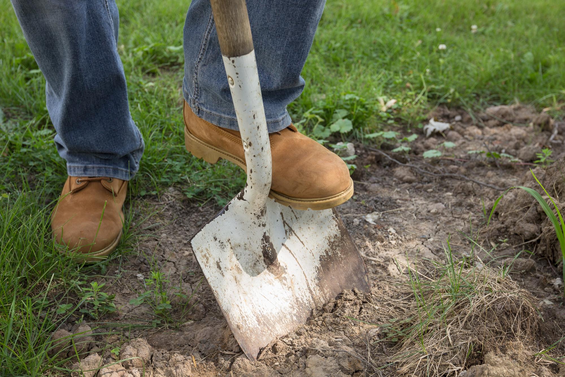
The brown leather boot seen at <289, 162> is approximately 11.3 cm in width.
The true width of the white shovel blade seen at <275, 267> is 23.3 cm.
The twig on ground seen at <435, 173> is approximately 0.5 cm in width.
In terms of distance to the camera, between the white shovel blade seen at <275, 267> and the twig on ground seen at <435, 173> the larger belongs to the twig on ground.
